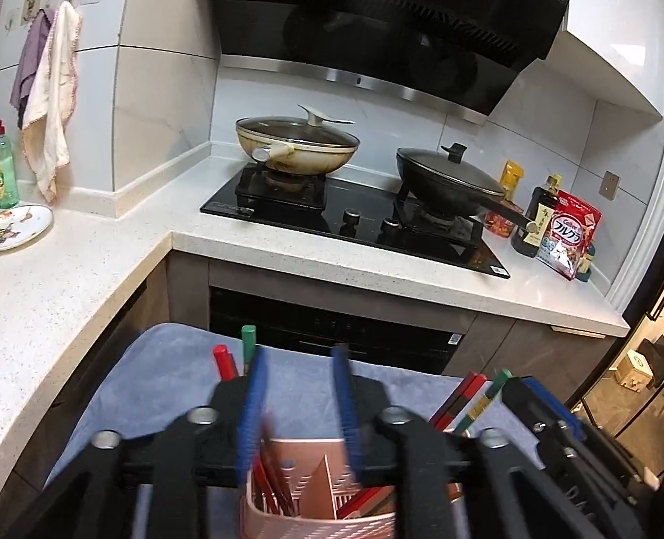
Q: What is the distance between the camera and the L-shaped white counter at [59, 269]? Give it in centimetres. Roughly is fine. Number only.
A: 40
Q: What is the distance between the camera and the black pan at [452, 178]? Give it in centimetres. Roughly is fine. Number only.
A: 71
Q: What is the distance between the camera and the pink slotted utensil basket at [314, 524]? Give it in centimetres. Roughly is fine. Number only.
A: 17
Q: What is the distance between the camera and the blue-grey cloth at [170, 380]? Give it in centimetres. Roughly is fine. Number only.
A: 37
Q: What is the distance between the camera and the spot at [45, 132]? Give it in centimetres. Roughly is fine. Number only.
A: 42
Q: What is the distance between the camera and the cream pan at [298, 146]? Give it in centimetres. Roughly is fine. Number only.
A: 68
